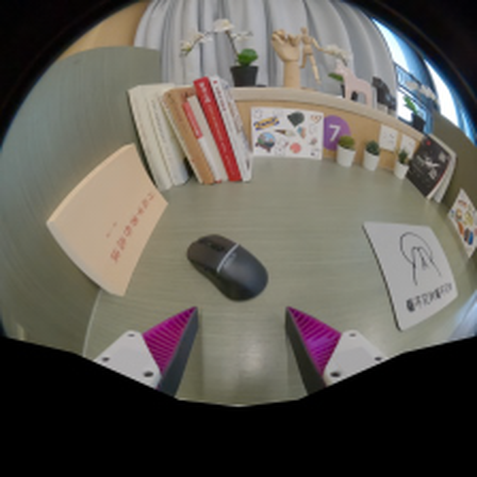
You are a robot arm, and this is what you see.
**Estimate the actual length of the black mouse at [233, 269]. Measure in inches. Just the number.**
3.7

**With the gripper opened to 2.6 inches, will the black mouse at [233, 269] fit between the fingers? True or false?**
True

